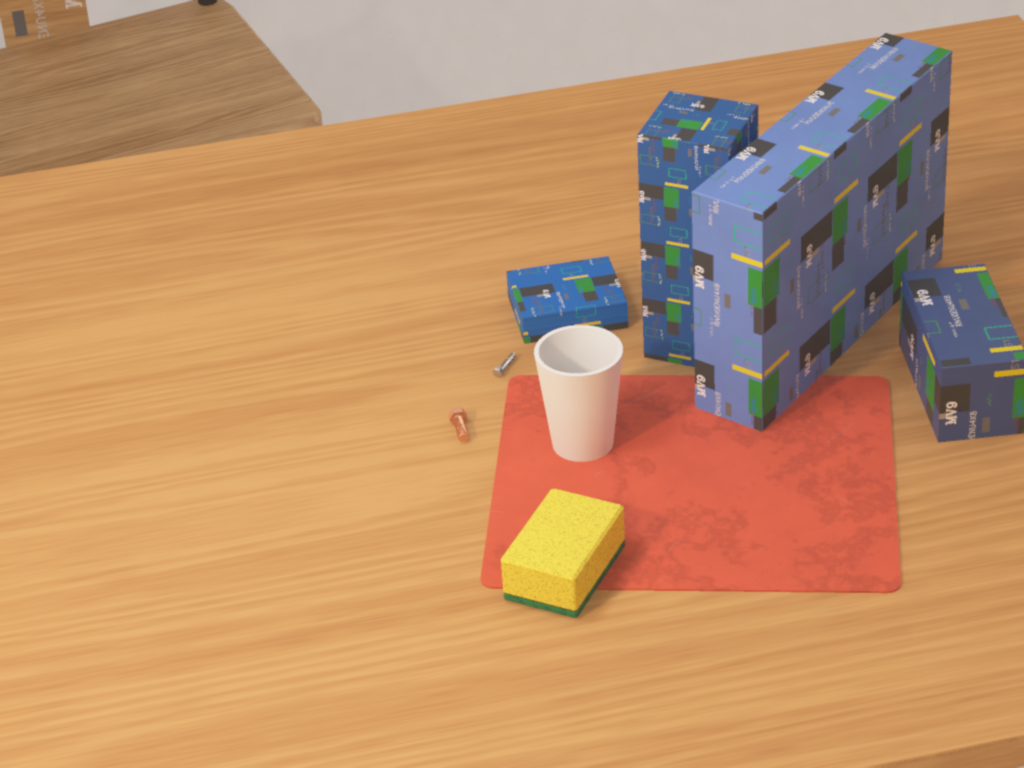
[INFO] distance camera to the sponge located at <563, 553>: 1.80 metres
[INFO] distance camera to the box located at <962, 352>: 1.92 metres
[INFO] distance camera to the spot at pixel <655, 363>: 2.05 metres
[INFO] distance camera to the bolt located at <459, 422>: 1.98 metres
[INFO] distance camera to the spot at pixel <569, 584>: 1.78 metres
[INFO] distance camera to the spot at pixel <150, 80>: 3.49 metres
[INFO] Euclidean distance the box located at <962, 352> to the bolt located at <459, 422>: 0.38 metres
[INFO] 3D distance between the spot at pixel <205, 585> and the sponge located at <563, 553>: 0.26 metres
